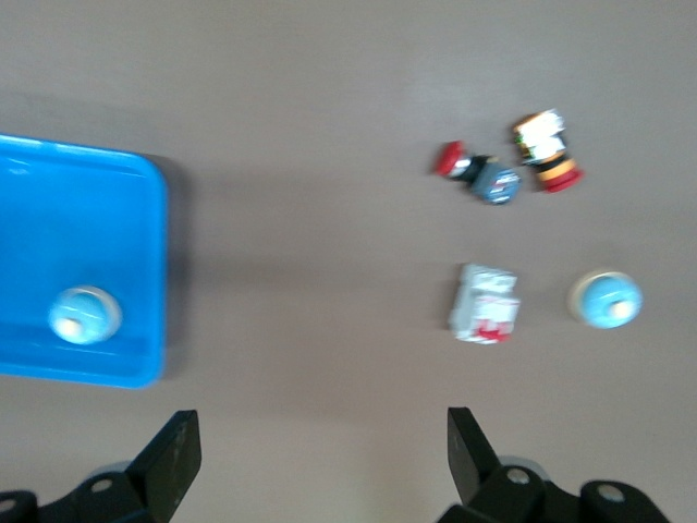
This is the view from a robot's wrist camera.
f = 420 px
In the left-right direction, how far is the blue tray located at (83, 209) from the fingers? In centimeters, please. The left-right offset of the blue tray with respect to the end effector is 27.3 cm left.
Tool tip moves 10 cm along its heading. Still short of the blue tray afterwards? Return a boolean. True
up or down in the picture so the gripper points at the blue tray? To line up on the blue tray, the camera view shows the gripper should go up.
